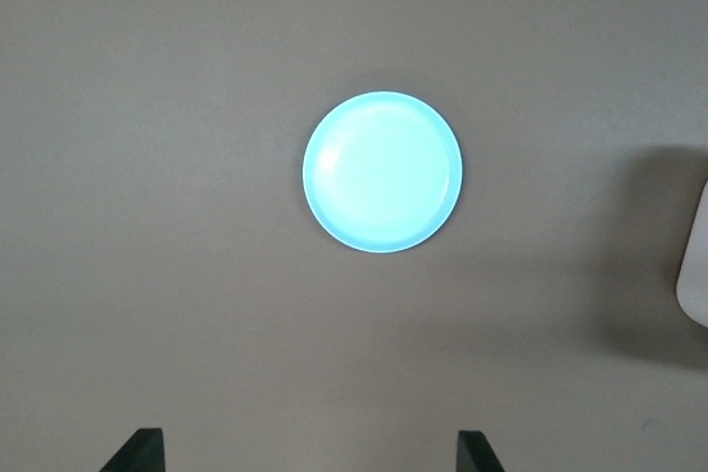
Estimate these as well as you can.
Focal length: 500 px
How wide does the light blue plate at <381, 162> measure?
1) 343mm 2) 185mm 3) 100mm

2

